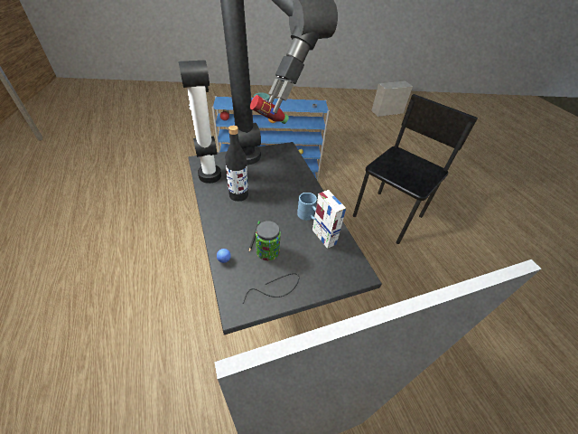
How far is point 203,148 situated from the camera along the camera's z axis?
1.152 m

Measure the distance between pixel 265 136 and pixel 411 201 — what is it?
131.7cm

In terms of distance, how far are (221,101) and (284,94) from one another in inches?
53.91

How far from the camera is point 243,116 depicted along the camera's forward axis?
123.6 centimetres

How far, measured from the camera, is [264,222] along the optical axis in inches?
38.00

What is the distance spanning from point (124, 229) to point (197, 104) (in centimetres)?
152.1

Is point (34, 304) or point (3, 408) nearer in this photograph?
point (3, 408)

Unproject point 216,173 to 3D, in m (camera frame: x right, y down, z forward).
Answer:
(-0.303, -0.182, 1.257)

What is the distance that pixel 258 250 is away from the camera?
985 millimetres

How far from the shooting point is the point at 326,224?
1007 mm

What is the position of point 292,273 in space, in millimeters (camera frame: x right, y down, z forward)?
(10, 182, 976)

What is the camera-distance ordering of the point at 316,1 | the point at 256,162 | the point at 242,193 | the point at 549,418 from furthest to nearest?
1. the point at 549,418
2. the point at 256,162
3. the point at 242,193
4. the point at 316,1

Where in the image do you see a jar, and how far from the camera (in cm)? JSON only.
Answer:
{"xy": [267, 240], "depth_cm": 93.5}

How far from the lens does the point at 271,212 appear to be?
116.5cm

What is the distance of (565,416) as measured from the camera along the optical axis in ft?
4.879

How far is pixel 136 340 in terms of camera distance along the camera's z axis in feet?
5.315

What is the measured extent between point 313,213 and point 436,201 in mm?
1817

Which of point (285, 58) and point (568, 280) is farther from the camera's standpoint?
point (568, 280)

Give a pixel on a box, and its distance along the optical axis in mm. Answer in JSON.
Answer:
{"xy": [328, 218], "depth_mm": 983}

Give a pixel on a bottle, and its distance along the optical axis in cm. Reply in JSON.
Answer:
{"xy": [236, 167], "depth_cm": 108.0}
